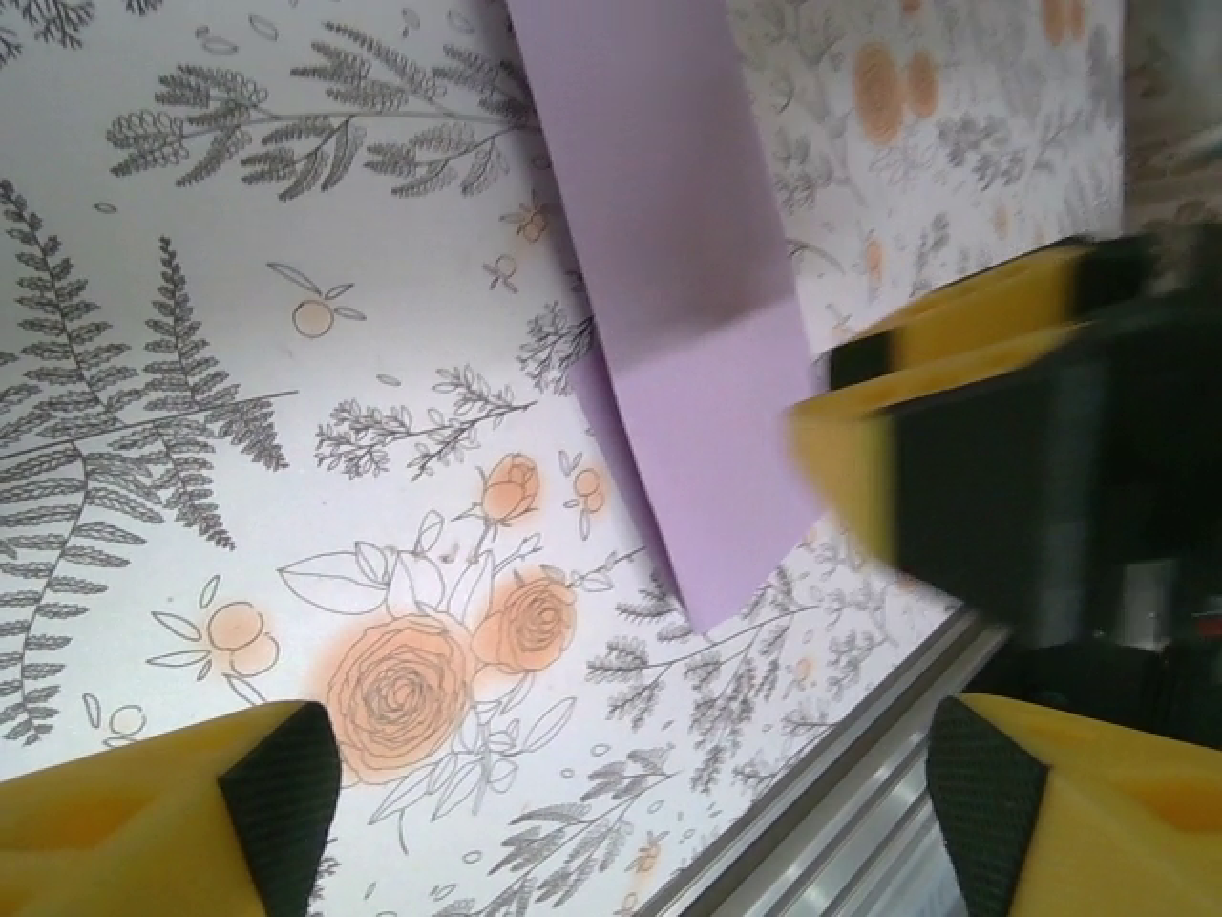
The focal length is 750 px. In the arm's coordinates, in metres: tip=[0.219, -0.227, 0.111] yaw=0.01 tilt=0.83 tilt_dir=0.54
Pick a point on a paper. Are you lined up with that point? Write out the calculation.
Paper: pixel (678, 325)
Spot straight below the gripper: (326, 597)
Gap right in the image ≈ 0.109 m
Gap up in the image ≈ 0.066 m
Image right, in the arm's axes = (cos(yaw), sin(yaw)) = (cos(0.01), sin(0.01)) = (1.000, 0.010)
Image up, in the arm's axes = (-sin(yaw), cos(yaw)) = (-0.010, 1.000)
Move = gap right · image right + gap up · image up = 0.109 · (1.000, 0.010) + 0.066 · (-0.010, 1.000) = (0.108, 0.067) m
Target = tip + move = (0.219, -0.227) + (0.108, 0.067) = (0.327, -0.160) m
Length of the move = √(0.108² + 0.067²) = 0.127 m
Lined up (within 0.02 m)? 0.127 ≥ 0.02, so no
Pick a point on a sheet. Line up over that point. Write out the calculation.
Sheet: pixel (697, 363)
Spot straight below the gripper: (326, 597)
Gap right in the image ≈ 0.118 m
Gap up in the image ≈ 0.055 m
Image right, in the arm's axes = (cos(yaw), sin(yaw)) = (cos(0.01), sin(0.01)) = (1.000, 0.010)
Image up, in the arm's axes = (-sin(yaw), cos(yaw)) = (-0.010, 1.000)
Move = gap right · image right + gap up · image up = 0.118 · (1.000, 0.010) + 0.055 · (-0.010, 1.000) = (0.117, 0.056) m
Target = tip + move = (0.219, -0.227) + (0.117, 0.056) = (0.336, -0.171) m
Length of the move = √(0.117² + 0.056²) = 0.130 m
Lined up already (within 0.02 m)? 0.130 ≥ 0.02, so no
